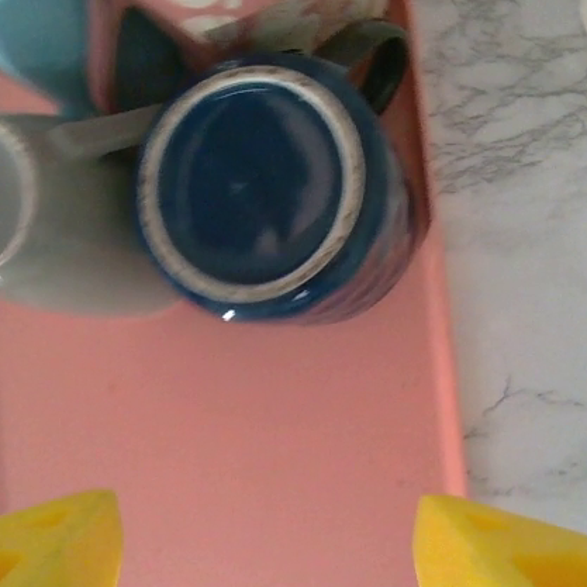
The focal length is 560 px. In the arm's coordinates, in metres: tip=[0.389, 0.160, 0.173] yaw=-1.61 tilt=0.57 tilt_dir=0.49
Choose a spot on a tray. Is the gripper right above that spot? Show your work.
Tray: at (269, 456)
Where the gripper would land: (378, 409)
Gap right in the image ≈ -0.048 m
Gap up in the image ≈ -0.024 m
Image right, in the arm's axes = (cos(yaw), sin(yaw)) = (cos(-1.61), sin(-1.61)) = (-0.039, -0.999)
Image up, in the arm's axes = (-sin(yaw), cos(yaw)) = (0.999, -0.039)
Move = gap right · image right + gap up · image up = -0.048 · (-0.039, -0.999) + (-0.024) · (0.999, -0.039) = (-0.022, 0.049) m
Goal = tip + move = (0.389, 0.160) + (-0.022, 0.049) = (0.367, 0.209) m
Distance to move = √((-0.022)² + 0.049²) = 0.054 m
Lined up (within 0.02 m)? 0.054 ≥ 0.02, so no
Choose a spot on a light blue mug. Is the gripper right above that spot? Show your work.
Light blue mug: at (16, 16)
Where the gripper would land: (378, 409)
Gap right in the image ≈ -0.108 m
Gap up in the image ≈ 0.139 m
Image right, in the arm's axes = (cos(yaw), sin(yaw)) = (cos(-1.61), sin(-1.61)) = (-0.039, -0.999)
Image up, in the arm's axes = (-sin(yaw), cos(yaw)) = (0.999, -0.039)
Move = gap right · image right + gap up · image up = -0.108 · (-0.039, -0.999) + 0.139 · (0.999, -0.039) = (0.143, 0.102) m
Goal = tip + move = (0.389, 0.160) + (0.143, 0.102) = (0.532, 0.262) m
Distance to move = √(0.143² + 0.102²) = 0.176 m
Lined up (within 0.02 m)? 0.176 ≥ 0.02, so no
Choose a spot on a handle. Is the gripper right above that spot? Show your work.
Handle: at (375, 40)
Where the gripper would land: (378, 409)
Gap right in the image ≈ 0.008 m
Gap up in the image ≈ 0.133 m
Image right, in the arm's axes = (cos(yaw), sin(yaw)) = (cos(-1.61), sin(-1.61)) = (-0.039, -0.999)
Image up, in the arm's axes = (-sin(yaw), cos(yaw)) = (0.999, -0.039)
Move = gap right · image right + gap up · image up = 0.008 · (-0.039, -0.999) + 0.133 · (0.999, -0.039) = (0.133, -0.013) m
Goal = tip + move = (0.389, 0.160) + (0.133, -0.013) = (0.522, 0.147) m
Distance to move = √(0.133² + (-0.013)²) = 0.134 m
Lined up (within 0.02 m)? 0.134 ≥ 0.02, so no
